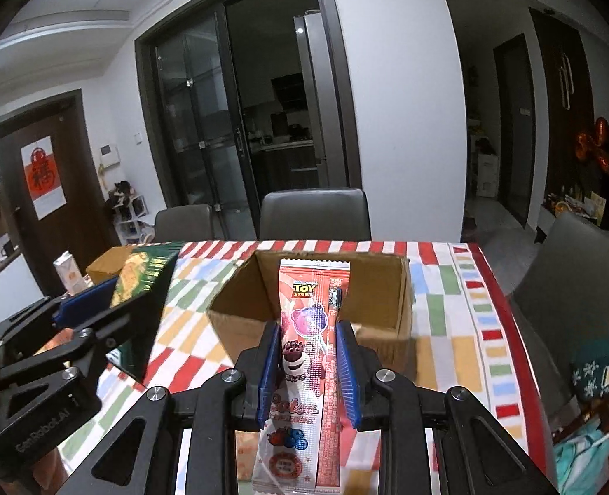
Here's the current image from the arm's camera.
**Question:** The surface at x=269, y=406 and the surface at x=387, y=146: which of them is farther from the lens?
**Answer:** The surface at x=387, y=146.

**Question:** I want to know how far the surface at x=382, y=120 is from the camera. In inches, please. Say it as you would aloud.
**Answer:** Forty-six inches.

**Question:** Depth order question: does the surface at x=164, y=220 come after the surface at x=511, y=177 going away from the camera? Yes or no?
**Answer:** No.

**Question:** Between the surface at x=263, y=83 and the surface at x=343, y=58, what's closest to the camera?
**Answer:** The surface at x=343, y=58.

